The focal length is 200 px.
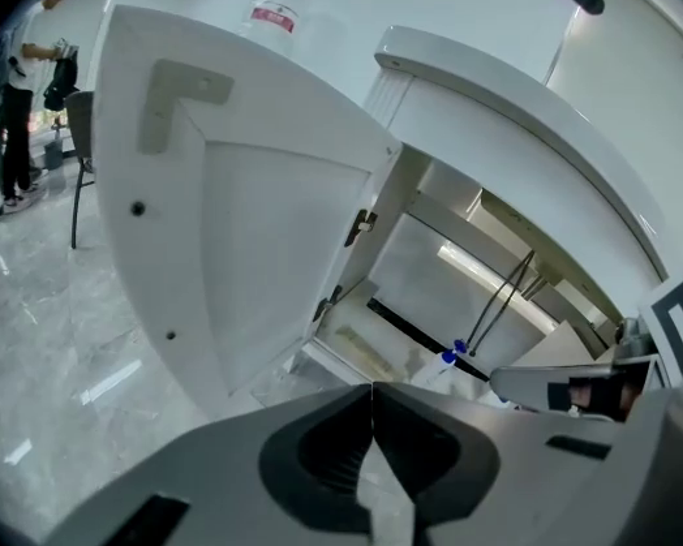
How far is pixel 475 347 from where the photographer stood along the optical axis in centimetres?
62.5

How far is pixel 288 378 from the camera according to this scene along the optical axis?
569 millimetres

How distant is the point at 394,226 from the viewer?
2.252 ft

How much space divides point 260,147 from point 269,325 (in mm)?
213

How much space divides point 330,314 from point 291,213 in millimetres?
420

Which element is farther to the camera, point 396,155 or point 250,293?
point 396,155

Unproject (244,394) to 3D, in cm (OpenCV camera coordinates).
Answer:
(-18.4, 21.7, 31.3)

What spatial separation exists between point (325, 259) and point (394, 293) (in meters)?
0.613

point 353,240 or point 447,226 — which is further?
point 447,226

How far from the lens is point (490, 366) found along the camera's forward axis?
0.678 m

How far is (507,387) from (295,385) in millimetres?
584

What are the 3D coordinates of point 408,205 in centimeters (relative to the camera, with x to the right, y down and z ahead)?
(22.8, -24.0, 64.3)

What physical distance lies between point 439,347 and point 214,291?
0.912 m

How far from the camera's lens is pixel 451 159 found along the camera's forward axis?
204 millimetres

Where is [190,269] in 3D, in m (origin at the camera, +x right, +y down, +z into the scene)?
(-0.097, -0.004, 0.114)

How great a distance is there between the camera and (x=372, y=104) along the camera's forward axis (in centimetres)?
22.1

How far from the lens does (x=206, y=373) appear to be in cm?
18.5

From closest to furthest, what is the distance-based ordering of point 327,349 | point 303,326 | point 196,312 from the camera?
point 196,312 < point 303,326 < point 327,349

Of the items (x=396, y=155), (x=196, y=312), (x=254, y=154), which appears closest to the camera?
(x=254, y=154)

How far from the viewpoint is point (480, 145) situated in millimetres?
180

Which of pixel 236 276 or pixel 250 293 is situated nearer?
pixel 236 276

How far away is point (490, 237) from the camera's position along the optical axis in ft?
1.741

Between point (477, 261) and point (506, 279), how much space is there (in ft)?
0.403
